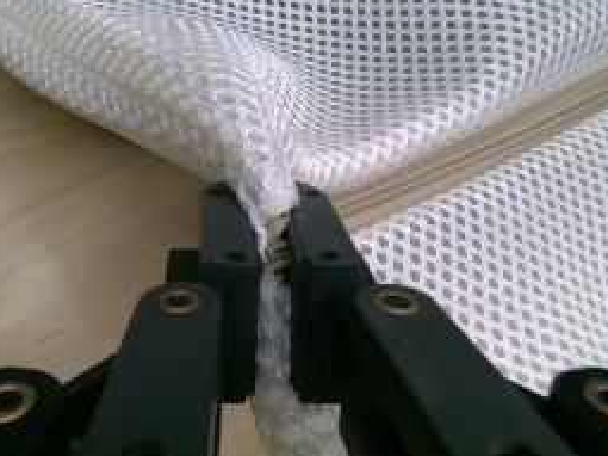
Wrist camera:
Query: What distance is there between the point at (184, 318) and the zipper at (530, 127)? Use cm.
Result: 15.9 cm
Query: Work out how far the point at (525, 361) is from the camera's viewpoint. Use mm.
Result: 155 mm
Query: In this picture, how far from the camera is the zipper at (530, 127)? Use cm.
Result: 19.0 cm
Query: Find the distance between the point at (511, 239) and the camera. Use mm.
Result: 170 mm
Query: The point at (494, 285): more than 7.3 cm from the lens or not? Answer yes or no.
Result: yes
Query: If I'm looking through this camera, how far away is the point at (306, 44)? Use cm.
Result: 18.8 cm
